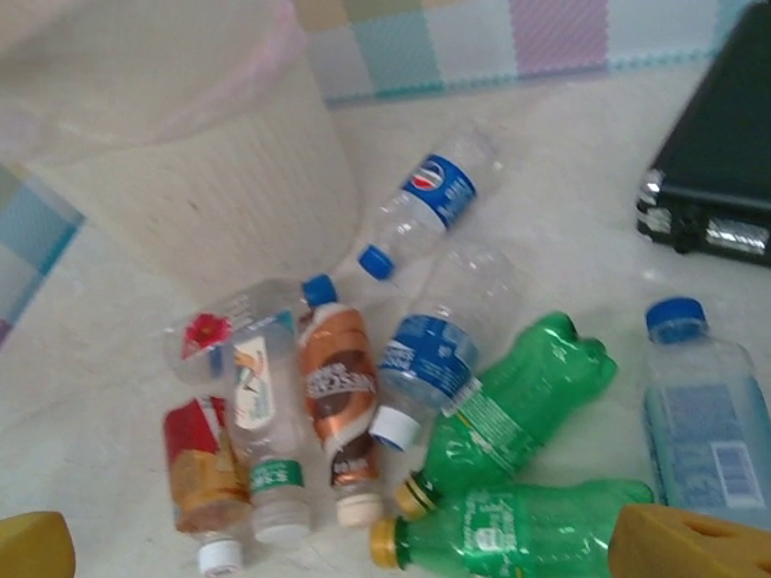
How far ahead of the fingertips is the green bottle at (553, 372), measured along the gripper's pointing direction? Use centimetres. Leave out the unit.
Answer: 21.4
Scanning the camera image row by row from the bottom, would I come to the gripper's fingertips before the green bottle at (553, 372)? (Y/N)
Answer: Y
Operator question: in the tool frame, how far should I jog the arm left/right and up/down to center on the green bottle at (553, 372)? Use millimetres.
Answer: right 131 / down 92
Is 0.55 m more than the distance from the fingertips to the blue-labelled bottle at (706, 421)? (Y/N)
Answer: Y
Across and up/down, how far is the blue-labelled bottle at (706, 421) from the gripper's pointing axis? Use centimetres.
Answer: right 19.6 / down 9.4
